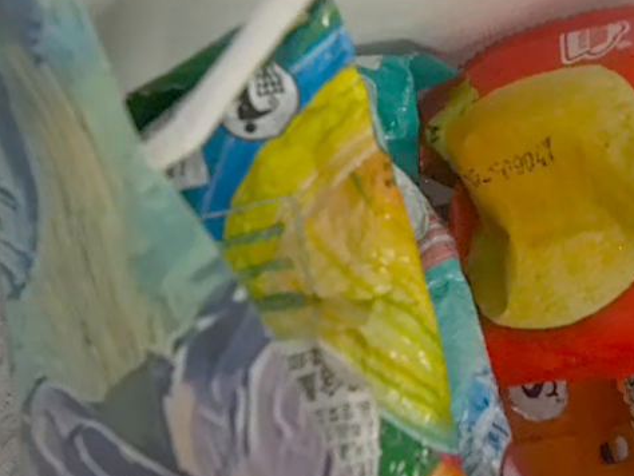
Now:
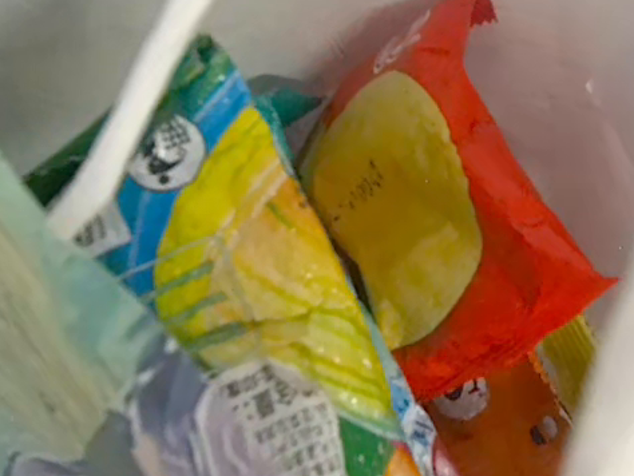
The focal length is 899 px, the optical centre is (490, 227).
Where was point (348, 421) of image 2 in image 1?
moved
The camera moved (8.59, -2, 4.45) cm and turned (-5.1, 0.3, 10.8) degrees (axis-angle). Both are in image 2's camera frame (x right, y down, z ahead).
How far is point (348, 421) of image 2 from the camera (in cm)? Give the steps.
Match in image 1: it moved, so can't triangulate
Estimated depth ≈ 12.9 cm
